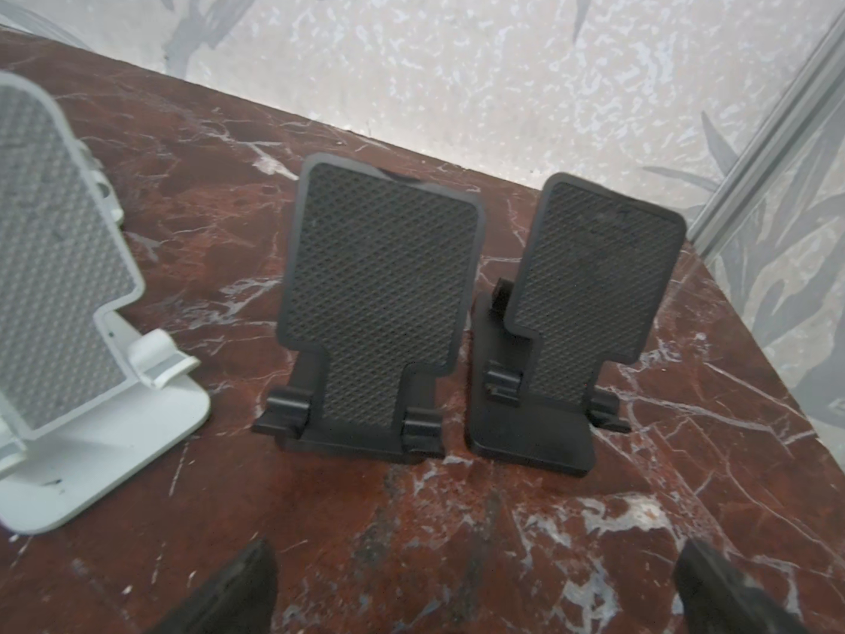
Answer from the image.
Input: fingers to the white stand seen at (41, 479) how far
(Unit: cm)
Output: Around 15.3 cm, I'd say.
